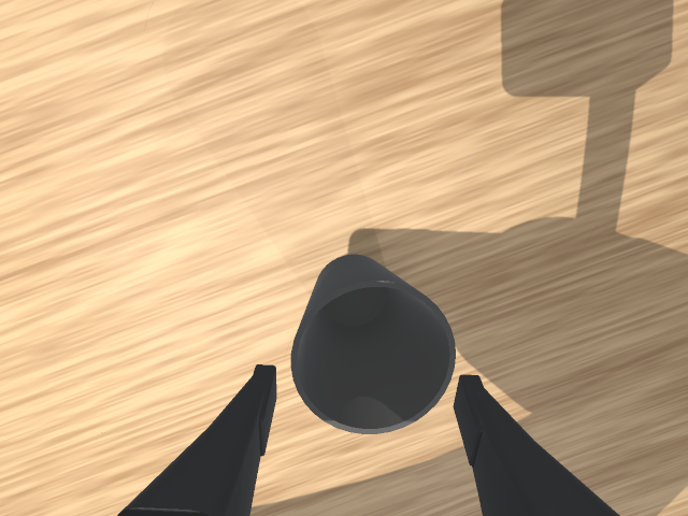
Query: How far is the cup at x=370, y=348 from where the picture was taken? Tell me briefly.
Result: The range from the camera to the cup at x=370, y=348 is 28.6 centimeters.
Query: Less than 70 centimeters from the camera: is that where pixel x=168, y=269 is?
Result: yes
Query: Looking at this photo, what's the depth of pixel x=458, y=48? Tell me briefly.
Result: Pixel x=458, y=48 lies at roughly 28.5 centimeters from the camera.
